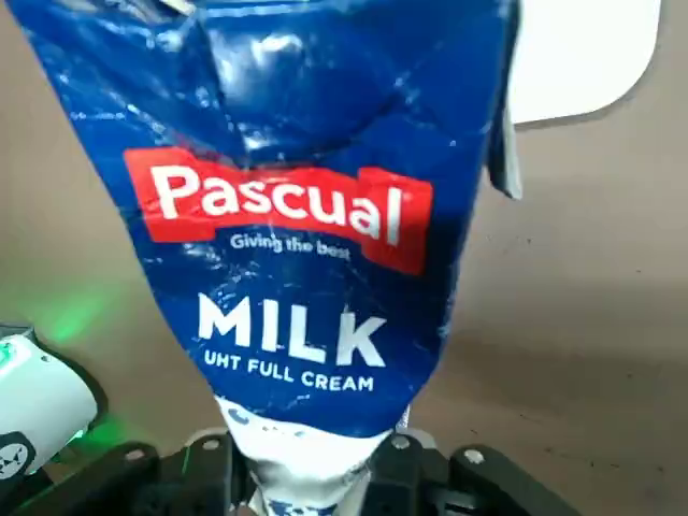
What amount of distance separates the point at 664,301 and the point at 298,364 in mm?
340

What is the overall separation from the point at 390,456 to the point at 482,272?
26.1cm

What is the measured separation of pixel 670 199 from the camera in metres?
0.278

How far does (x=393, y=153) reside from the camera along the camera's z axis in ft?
0.216

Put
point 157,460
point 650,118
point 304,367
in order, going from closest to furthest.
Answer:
point 304,367
point 157,460
point 650,118

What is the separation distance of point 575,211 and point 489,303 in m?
0.101

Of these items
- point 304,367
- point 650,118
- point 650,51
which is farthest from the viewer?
point 650,118

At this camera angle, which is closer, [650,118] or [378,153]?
[378,153]

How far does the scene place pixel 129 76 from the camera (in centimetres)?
6.3

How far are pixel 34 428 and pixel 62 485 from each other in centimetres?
54.5

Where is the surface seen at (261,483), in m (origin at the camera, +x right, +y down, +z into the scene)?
(-0.022, 0.058, 0.107)

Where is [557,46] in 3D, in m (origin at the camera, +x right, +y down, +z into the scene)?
(0.127, -0.127, 0.247)

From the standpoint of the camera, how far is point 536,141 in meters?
0.281

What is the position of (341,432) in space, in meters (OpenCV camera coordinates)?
(-0.001, 0.039, 0.094)

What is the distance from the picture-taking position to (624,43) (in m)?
0.236

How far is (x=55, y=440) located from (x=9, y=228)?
0.272 m

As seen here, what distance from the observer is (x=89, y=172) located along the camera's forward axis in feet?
1.287

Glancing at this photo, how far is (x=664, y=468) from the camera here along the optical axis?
392mm

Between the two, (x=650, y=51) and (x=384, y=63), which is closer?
(x=384, y=63)

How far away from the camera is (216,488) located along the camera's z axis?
83 millimetres

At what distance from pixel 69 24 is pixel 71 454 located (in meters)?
0.838

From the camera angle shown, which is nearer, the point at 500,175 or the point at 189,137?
the point at 189,137

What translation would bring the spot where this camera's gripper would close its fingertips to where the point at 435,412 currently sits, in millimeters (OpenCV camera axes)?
(103, 104, 276)

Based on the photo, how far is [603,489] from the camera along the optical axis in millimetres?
426

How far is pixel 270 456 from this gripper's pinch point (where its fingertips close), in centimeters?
5.7

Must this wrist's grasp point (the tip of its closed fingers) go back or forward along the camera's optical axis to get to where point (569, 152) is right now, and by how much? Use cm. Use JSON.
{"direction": "forward", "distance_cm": 12.4}

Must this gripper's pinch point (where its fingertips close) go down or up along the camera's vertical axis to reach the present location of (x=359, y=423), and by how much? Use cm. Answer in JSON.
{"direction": "up", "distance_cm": 1.8}
